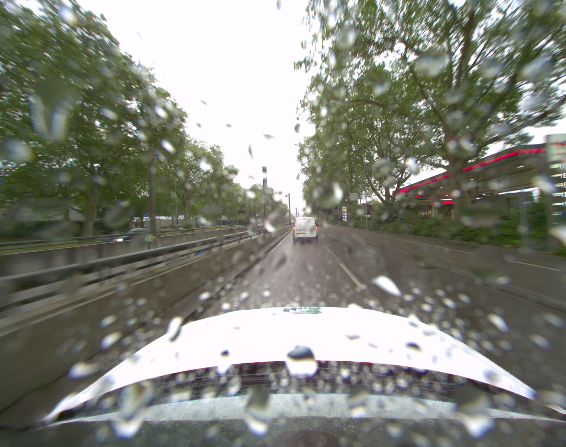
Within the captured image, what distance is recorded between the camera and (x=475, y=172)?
19332 millimetres

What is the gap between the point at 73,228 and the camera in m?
45.5

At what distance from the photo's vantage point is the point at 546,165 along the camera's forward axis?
8.04 meters

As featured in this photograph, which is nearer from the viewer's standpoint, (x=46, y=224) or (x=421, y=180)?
(x=421, y=180)

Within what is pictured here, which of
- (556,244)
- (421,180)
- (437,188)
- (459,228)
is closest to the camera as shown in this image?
(556,244)

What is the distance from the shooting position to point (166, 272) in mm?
17800

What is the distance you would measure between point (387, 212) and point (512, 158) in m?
10.7

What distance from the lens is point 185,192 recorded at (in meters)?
58.7

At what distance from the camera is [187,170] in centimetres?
4423

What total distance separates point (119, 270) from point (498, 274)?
16.2 m

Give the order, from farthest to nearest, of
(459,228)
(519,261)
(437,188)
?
1. (437,188)
2. (459,228)
3. (519,261)

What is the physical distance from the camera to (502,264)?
20.4 feet

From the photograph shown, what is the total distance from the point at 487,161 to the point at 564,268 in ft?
50.1

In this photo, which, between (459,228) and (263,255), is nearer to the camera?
(263,255)

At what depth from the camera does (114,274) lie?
1316 cm

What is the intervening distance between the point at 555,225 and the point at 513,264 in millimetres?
4174

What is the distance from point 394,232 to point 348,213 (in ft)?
92.3

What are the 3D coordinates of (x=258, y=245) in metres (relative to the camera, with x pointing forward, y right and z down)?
(11.93, -1.19, 1.10)

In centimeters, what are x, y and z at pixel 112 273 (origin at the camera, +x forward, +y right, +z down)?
(1297, -886, 258)

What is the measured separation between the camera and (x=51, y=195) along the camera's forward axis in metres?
27.0

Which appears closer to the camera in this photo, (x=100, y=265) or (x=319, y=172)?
(x=100, y=265)

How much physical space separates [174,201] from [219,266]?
5954cm

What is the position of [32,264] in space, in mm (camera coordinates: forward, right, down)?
(9405, -9235, 1506)
